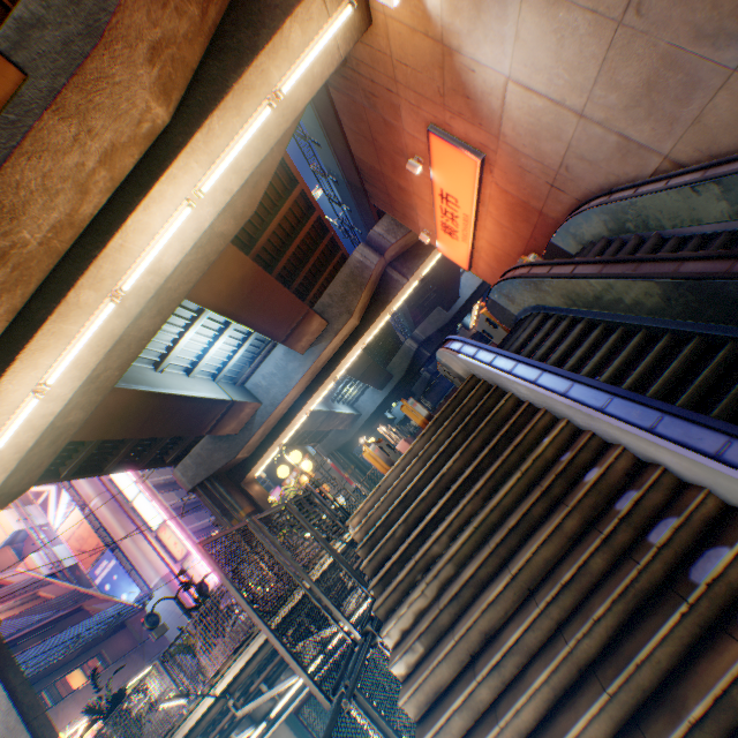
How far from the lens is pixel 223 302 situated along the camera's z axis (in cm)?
1209

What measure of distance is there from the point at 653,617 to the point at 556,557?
106 cm

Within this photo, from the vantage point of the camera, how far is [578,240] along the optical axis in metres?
8.25

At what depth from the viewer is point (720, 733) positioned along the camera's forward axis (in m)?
2.63

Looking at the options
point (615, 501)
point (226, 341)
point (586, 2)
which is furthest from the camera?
point (226, 341)

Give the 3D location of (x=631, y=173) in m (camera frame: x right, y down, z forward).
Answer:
(4.67, -3.48, 6.57)

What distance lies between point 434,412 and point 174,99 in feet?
62.8

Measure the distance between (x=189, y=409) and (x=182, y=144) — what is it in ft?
34.5

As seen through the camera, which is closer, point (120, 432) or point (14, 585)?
point (120, 432)

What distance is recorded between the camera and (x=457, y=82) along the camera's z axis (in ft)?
24.9

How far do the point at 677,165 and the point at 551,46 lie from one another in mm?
2725

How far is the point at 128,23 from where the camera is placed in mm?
5531

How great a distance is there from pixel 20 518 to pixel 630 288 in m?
42.2

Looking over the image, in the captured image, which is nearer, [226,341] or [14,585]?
[226,341]

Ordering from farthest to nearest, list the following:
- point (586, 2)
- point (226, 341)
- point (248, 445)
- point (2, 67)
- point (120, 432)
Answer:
point (248, 445) > point (226, 341) > point (120, 432) > point (2, 67) > point (586, 2)

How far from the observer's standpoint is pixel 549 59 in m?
5.89

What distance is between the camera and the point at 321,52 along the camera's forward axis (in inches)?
290

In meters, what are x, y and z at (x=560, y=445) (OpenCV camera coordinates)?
(2.62, 1.04, 5.03)

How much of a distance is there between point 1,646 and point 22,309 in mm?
7699

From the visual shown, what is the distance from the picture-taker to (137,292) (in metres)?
7.70

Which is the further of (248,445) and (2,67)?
(248,445)

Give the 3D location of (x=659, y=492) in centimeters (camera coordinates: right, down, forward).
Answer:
(298, 127, 379)

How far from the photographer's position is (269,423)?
64.3 feet
